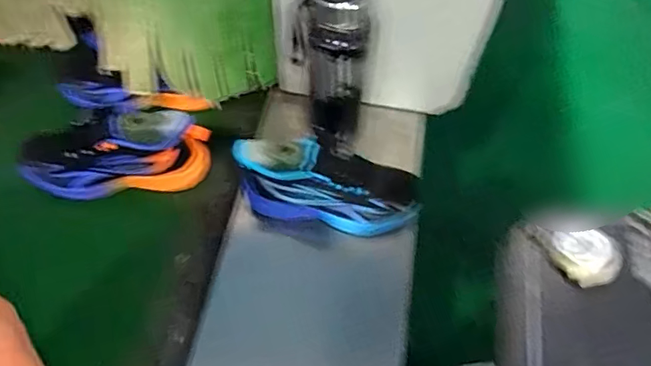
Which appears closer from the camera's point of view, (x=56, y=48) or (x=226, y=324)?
(x=226, y=324)

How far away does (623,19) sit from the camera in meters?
1.921

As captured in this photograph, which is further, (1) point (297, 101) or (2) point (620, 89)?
(2) point (620, 89)

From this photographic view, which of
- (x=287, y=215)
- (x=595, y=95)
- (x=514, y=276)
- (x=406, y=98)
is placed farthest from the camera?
(x=595, y=95)

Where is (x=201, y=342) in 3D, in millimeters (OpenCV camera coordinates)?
(-148, 190, 572)

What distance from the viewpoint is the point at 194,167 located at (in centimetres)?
67.1

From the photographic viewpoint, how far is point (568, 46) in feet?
6.106

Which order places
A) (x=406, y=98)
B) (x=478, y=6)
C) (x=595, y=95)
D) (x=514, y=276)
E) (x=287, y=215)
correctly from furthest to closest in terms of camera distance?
(x=595, y=95) → (x=406, y=98) → (x=287, y=215) → (x=478, y=6) → (x=514, y=276)

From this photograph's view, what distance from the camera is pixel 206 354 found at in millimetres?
564

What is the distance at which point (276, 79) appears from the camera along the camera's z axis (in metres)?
0.739

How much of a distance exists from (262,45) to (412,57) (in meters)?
0.217

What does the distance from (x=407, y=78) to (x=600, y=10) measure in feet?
5.494

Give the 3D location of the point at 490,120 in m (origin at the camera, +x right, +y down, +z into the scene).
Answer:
(0.571, -0.217, 1.662)

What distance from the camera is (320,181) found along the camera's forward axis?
579 mm

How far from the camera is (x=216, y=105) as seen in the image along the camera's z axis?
734 mm

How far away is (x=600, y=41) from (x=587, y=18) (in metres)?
0.112

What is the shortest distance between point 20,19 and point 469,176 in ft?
4.260

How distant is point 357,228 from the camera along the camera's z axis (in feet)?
2.061

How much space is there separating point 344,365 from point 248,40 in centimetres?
45.9

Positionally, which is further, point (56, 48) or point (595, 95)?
point (595, 95)

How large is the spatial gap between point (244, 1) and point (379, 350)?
0.484 m

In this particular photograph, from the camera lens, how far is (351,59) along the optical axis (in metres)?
0.565

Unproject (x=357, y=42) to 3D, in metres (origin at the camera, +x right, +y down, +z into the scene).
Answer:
(0.038, -0.165, 0.563)
